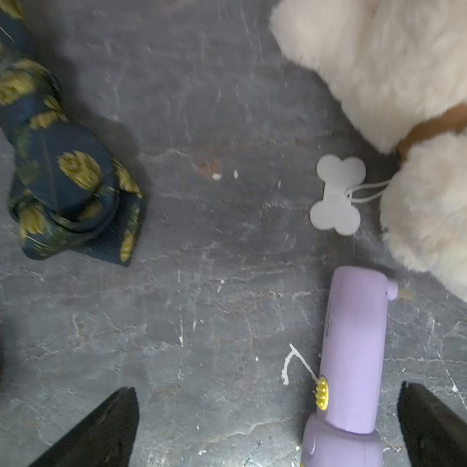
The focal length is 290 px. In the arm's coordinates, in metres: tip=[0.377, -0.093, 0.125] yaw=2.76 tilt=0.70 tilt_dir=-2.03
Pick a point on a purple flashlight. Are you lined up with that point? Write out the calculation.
Purple flashlight: pixel (342, 456)
Spot straight below the gripper: (259, 358)
Offset right in the picture ≈ 0.043 m
Offset up in the picture ≈ -0.043 m
Picture right, in the arm's axes = (cos(yaw), sin(yaw)) = (cos(2.76), sin(2.76)) = (-0.928, 0.372)
Picture up, in the arm's axes = (-sin(yaw), cos(yaw)) = (-0.372, -0.928)
Move = offset right × picture right + offset up × picture up = 0.043 × (-0.928, 0.372) + (-0.043) × (-0.372, -0.928) = (-0.024, 0.056) m
New position = tip + move = (0.377, -0.093) + (-0.024, 0.056) = (0.353, -0.037) m
Length of the move = √((-0.024)² + 0.056²) = 0.061 m
Lined up (within 0.02 m)? 0.061 ≥ 0.02, so no
